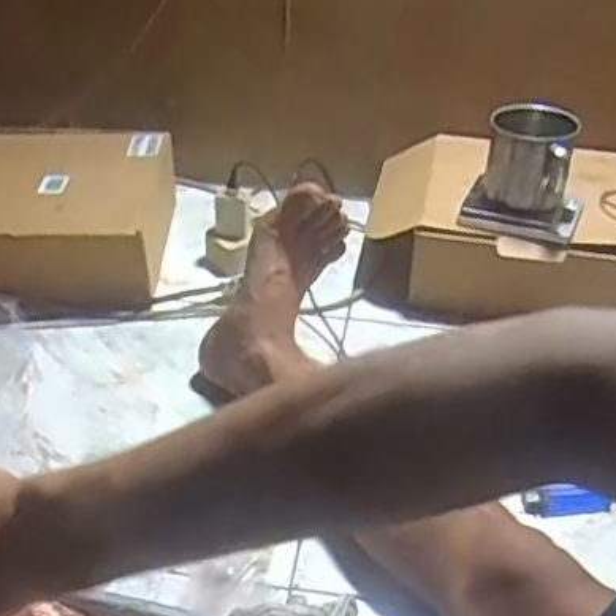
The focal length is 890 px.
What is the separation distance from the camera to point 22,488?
0.379 meters

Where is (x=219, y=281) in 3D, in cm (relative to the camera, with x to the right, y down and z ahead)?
(-10.4, -2.7, 107.9)

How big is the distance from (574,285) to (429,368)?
27.14 inches

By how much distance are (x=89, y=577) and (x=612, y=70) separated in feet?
3.215

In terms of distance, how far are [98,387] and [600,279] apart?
55.0 centimetres

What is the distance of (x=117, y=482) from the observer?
0.373m

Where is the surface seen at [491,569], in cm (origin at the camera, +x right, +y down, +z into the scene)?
(13.0, 18.5, 61.1)

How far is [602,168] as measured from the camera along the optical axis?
1.135 m

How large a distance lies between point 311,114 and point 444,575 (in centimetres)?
82.9

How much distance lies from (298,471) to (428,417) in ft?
0.199

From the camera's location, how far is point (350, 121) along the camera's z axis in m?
1.340

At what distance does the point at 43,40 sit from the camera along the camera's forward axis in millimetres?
1251

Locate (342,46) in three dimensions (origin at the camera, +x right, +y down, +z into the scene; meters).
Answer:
(0.046, -0.328, 1.216)

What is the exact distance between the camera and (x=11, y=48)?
124.7 cm

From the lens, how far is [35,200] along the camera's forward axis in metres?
1.072

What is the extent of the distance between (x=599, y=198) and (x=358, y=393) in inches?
31.28

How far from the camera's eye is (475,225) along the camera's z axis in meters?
0.999

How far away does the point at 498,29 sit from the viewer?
3.769 ft

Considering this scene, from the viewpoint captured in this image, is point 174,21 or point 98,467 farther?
point 174,21
